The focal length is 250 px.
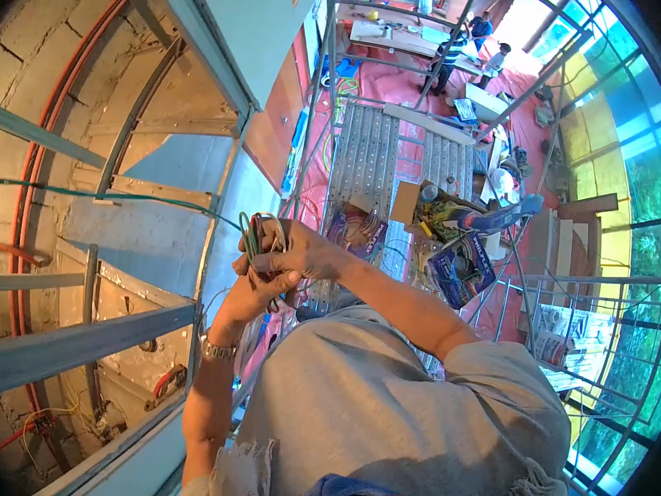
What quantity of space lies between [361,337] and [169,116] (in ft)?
2.642

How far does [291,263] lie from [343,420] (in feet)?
0.667

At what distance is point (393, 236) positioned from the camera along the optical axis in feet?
9.414

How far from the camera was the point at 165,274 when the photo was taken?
1429mm

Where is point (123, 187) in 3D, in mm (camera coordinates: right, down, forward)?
(-639, -187, 574)

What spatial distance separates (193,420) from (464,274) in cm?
116.3

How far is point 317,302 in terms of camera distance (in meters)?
1.507

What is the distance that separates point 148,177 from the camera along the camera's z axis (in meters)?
1.231

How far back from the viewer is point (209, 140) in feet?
5.052

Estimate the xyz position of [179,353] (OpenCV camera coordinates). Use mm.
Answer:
(-396, 282, 544)

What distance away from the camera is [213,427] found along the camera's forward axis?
11.90 inches

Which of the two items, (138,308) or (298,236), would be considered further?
(138,308)

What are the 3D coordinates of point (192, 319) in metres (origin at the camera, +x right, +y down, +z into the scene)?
(-0.321, 0.169, 0.516)

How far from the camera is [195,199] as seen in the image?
0.567 metres

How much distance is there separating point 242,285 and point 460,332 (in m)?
0.354

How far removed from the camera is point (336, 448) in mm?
187

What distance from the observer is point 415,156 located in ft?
13.582

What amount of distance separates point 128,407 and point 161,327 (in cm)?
55.5

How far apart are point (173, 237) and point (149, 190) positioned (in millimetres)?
972
